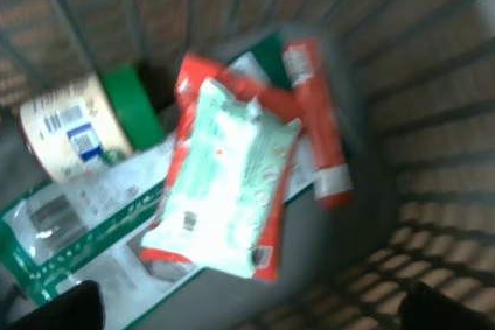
Along the gripper's pointing direction, the pale green packet seen at (218, 202) lies ahead of the fingertips by 17 cm.
From the hand's current position, the pale green packet seen at (218, 202) is to the left.
